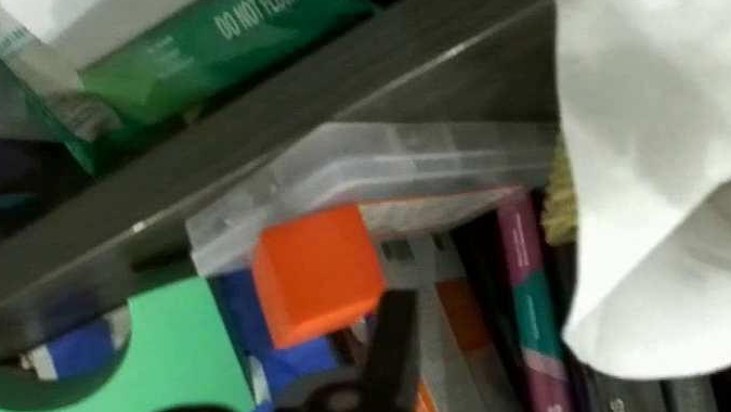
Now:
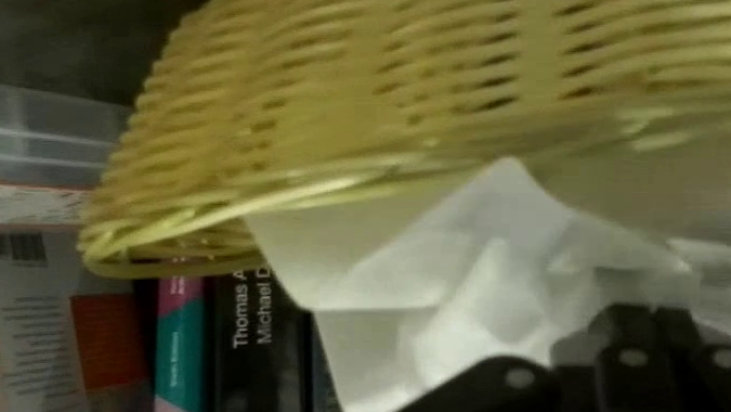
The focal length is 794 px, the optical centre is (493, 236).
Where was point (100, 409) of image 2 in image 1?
[473, 368]
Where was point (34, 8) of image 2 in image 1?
[487, 63]
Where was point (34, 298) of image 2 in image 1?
[416, 288]
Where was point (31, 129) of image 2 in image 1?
[460, 150]
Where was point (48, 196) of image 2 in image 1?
[453, 202]
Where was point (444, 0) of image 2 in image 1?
out of view
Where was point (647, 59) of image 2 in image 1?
out of view
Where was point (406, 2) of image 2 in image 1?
out of view
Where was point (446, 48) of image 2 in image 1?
out of view
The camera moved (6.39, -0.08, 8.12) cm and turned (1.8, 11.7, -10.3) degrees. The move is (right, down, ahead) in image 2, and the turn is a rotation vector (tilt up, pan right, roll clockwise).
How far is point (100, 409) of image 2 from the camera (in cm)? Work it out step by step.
Same point in image 1: (473, 368)
Lens distortion: small
Without the rotation = (473, 368) rotated by (-1.8, -11.7, 10.3) degrees = (281, 377)
Disparity in x = 281 − 100 = 181 px
Pixels from centre = 281 − 493 = -212 px
Depth = (focal length × move right − pixels from centre × move ahead) ÷ disparity = (794 × 6.39 − (-212) × 8.12) ÷ 181 = (5073.66 − (-1721.44)) ÷ 181 = 6795.1 ÷ 181 = 37.5 cm
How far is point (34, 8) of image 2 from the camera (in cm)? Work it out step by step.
Same point in image 1: (487, 63)
Lens distortion: small
Without the rotation = (487, 63) rotated by (-1.8, -11.7, 10.3) degrees = (353, 73)
Disparity in x = 353 − 34 = 319 px
Pixels from centre = 353 − 493 = -140 px
Depth = (focal length × move right − pixels from centre × move ahead) ÷ disparity = (794 × 6.39 − (-140) × 8.12) ÷ 319 = (5073.66 − (-1136.8)) ÷ 319 = 6210.46 ÷ 319 = 19.5 cm
